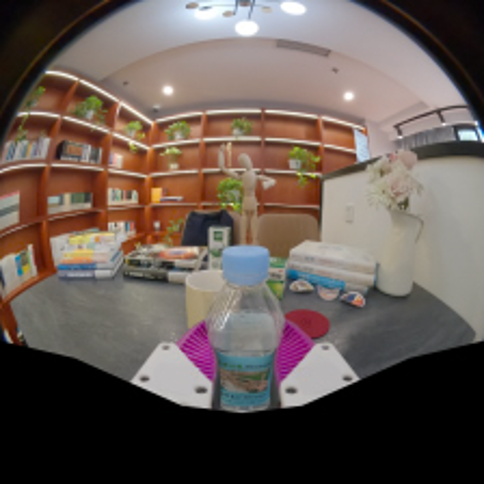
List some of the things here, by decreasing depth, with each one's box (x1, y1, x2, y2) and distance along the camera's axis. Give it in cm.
- green potted plant: [162, 218, 184, 246], 251.7 cm
- green potted plant: [160, 147, 182, 171], 228.0 cm
- green potted plant: [164, 121, 190, 140], 222.7 cm
- green potted plant: [290, 147, 320, 186], 222.4 cm
- green potted plant: [231, 117, 253, 136], 222.3 cm
- green potted plant: [125, 121, 145, 153], 188.4 cm
- beige chair: [257, 214, 320, 257], 116.5 cm
- green and white box: [207, 227, 231, 270], 50.3 cm
- book: [285, 268, 369, 294], 49.5 cm
- wooden mannequin figure: [218, 143, 277, 244], 46.2 cm
- book: [290, 240, 376, 274], 43.8 cm
- book: [287, 259, 376, 287], 38.8 cm
- red round coaster: [285, 309, 331, 339], 29.8 cm

